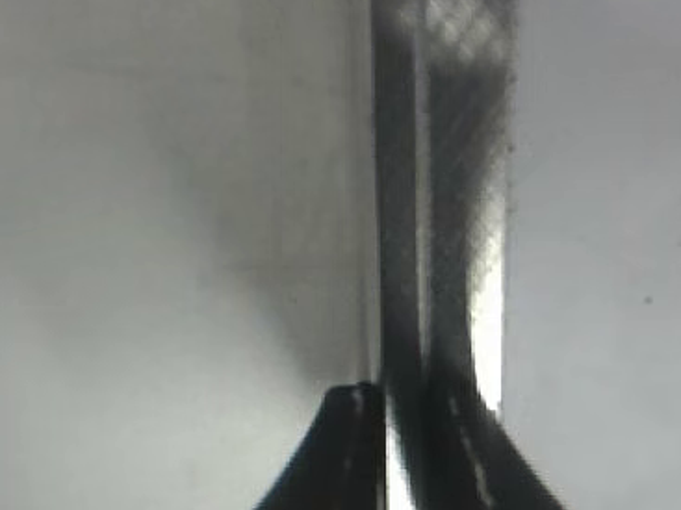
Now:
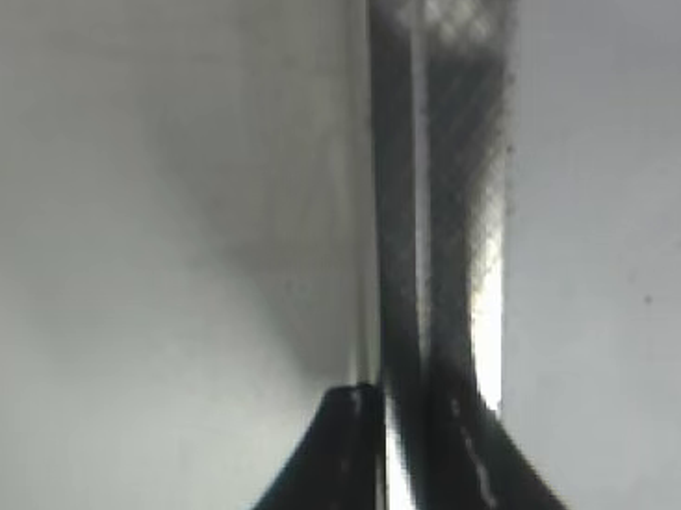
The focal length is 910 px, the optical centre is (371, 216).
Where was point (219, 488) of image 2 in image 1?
[221, 493]
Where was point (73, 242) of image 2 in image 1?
[80, 251]
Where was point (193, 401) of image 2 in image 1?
[197, 407]
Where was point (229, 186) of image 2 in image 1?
[233, 198]
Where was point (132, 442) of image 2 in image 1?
[136, 447]
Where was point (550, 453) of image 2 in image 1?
[545, 459]
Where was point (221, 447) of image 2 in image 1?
[223, 453]
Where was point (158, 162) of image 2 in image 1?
[164, 174]
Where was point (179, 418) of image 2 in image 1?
[182, 424]
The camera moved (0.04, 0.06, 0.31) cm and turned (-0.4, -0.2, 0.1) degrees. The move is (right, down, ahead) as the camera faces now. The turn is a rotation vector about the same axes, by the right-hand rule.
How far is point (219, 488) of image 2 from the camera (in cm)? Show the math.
Match in image 1: (221, 493)
Lens distortion: small
Without the rotation = (221, 493) rotated by (0.4, 0.2, -0.1) degrees = (225, 486)
Shift in x = 225 - 219 = 6 px, too small to triangulate
Depth by eye ≈ 13.1 cm
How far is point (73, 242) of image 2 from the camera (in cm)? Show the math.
Match in image 1: (80, 251)
Lens distortion: small
Without the rotation = (80, 251) rotated by (0.4, 0.2, -0.1) degrees = (84, 245)
Shift in x = 84 - 73 = 11 px
Pixels from centre = 84 - 371 = -287 px
Depth = (focal length · move right - pixels from centre · move ahead) / shift = (910 · 0.04 - (-287) · 0.31) / 11 = (36.4 - (-88.97)) / 11 = 125.37 / 11 = 11.4 cm
